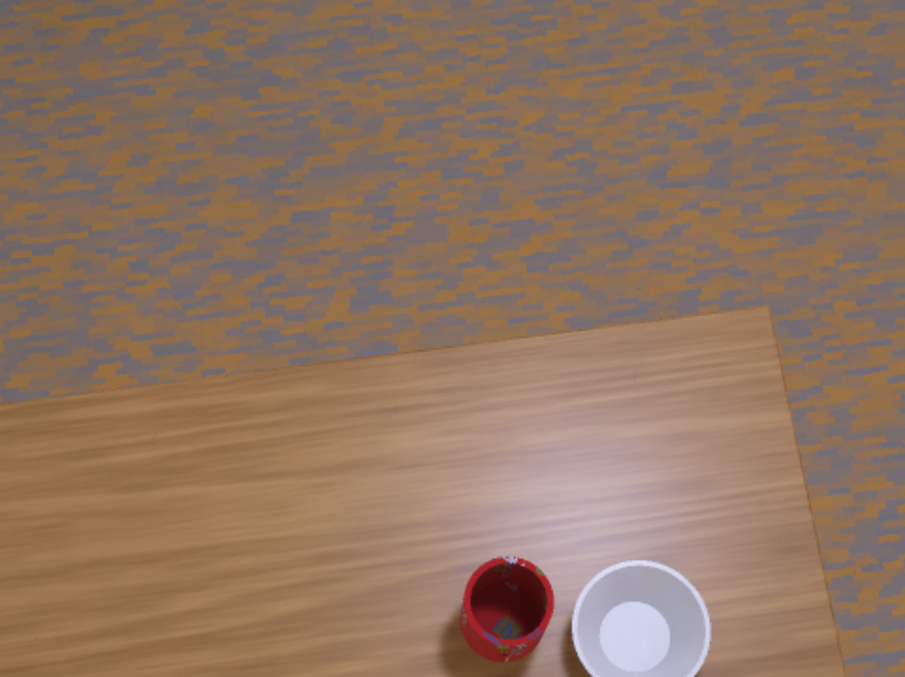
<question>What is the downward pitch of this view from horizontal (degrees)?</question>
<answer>71</answer>
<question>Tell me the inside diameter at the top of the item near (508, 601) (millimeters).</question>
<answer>49</answer>
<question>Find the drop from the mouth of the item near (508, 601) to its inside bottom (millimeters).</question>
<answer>66</answer>
